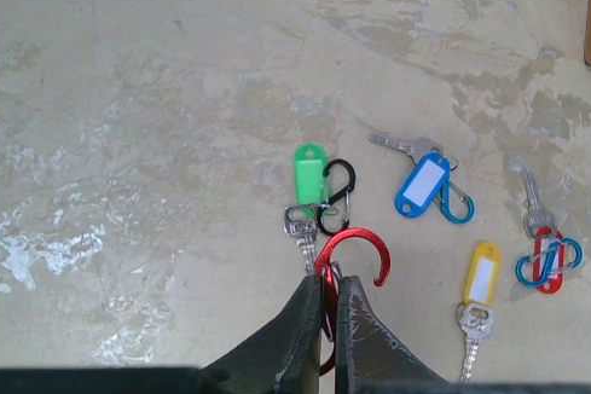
Q: If a plate must go to the left of both the green-tagged key at pixel <311, 158> and the blue clip at pixel <467, 198> in the image, which one must it go beside, the blue clip at pixel <467, 198> or the green-tagged key at pixel <311, 158>?
A: the green-tagged key
Q: If something is placed just right of the blue clip at pixel <467, 198> in the picture, is it on the side of the blue clip at pixel <467, 198> that faces the green-tagged key at pixel <311, 158>?
A: no
Q: Horizontally in the camera view, the space between the black clip at pixel <348, 186> and the yellow-tagged key at pixel <486, 261> lies on which side of the yellow-tagged key at pixel <486, 261>, right or left?
A: left
Q: Rotating the picture 90 degrees counterclockwise, which would sit farther right, the yellow-tagged key at pixel <486, 261> or the black clip at pixel <348, 186>?
A: the yellow-tagged key
